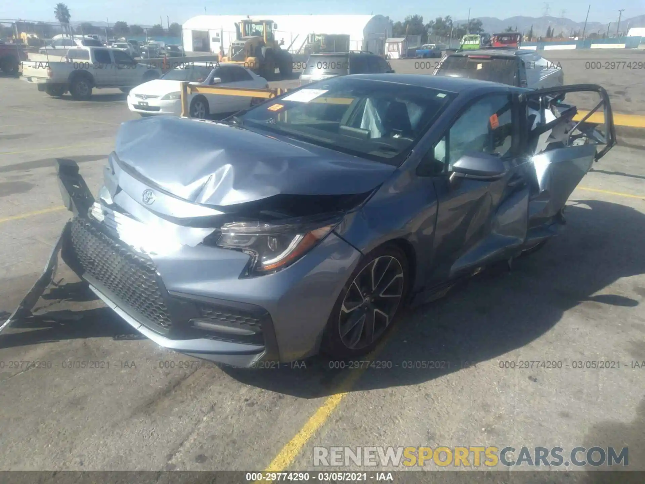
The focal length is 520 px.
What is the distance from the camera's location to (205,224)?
2.65 meters

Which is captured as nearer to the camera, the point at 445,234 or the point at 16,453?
the point at 16,453

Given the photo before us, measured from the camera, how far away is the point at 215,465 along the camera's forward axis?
97.7 inches

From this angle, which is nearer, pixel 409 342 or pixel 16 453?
pixel 16 453

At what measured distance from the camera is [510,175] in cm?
409

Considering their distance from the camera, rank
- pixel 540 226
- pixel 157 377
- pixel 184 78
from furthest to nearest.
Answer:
pixel 184 78
pixel 540 226
pixel 157 377

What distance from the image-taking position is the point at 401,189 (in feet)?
10.3

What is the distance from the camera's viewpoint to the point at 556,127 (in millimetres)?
4945

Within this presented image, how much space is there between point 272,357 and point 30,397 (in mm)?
1381

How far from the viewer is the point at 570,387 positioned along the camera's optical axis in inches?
127

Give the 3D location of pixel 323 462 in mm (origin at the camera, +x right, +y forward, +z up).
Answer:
(2, 2561, -1090)

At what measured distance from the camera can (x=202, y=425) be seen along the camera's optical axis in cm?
272

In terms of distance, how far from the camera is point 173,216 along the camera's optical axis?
2699 mm

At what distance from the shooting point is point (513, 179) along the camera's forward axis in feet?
13.5

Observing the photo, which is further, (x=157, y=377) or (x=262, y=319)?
(x=157, y=377)

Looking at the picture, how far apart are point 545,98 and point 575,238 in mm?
1584

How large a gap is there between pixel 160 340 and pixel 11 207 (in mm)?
4311

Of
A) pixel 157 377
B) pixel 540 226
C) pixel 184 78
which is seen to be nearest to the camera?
pixel 157 377

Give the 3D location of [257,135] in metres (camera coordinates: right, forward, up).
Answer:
(-0.44, 3.45, 0.71)

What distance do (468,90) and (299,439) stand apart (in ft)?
8.94

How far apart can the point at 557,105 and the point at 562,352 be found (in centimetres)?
344

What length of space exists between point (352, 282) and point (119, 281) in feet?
4.31

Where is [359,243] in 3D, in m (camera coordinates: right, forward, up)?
(0.20, 2.84, -0.01)
